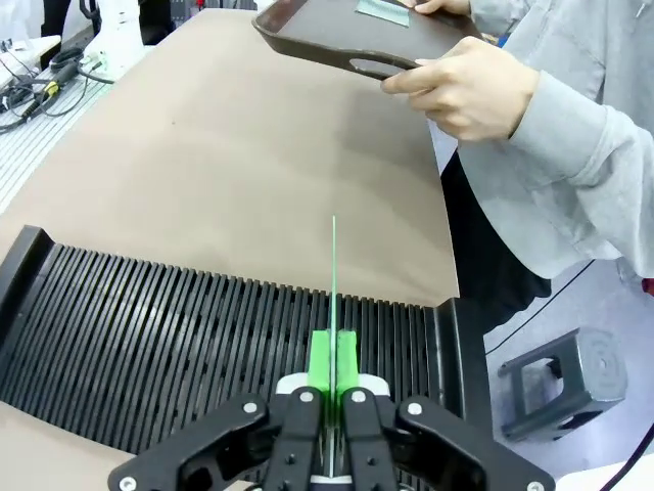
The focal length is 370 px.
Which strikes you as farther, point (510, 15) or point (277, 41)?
point (510, 15)

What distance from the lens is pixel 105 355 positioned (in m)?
0.27

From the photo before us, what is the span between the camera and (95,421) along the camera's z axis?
0.773ft

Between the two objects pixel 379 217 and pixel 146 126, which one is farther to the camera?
pixel 146 126

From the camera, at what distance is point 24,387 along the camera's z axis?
0.23 metres

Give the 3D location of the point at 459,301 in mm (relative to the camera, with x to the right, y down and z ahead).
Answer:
(129, 45, 337)

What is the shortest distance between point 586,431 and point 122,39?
7.220 ft

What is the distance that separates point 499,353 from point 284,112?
1.29m

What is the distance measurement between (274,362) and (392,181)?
1.011 feet

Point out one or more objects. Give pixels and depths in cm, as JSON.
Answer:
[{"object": "rack", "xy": [154, 327], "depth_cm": 29.5}]

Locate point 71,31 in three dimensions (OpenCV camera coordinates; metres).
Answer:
(-2.400, -2.106, 2.358)

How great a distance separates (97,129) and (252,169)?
0.908 ft

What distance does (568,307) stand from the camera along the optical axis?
157.8cm

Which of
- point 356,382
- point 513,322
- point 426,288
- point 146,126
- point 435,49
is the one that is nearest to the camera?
point 356,382

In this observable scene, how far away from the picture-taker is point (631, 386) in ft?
4.35

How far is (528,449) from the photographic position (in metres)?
1.12

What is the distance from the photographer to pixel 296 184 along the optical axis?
46.0 cm

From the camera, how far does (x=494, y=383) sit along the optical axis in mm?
1272
